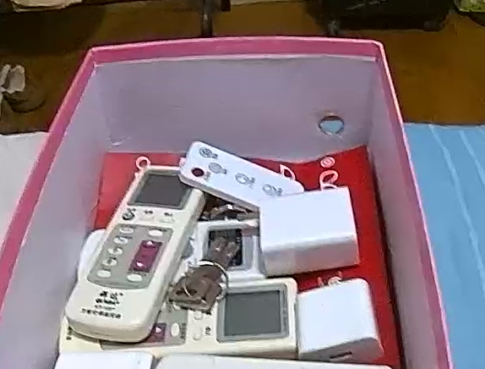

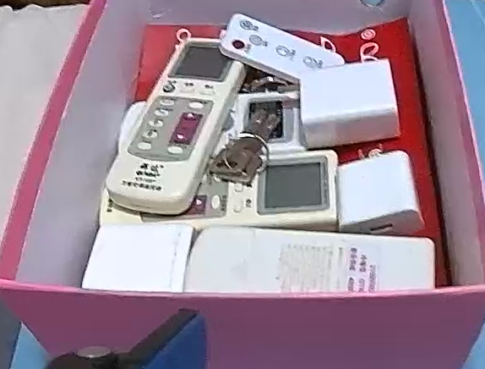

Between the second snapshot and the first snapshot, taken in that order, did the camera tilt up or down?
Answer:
Up
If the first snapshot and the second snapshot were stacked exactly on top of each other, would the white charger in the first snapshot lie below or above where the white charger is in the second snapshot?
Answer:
Below
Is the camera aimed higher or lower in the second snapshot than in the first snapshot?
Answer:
Lower
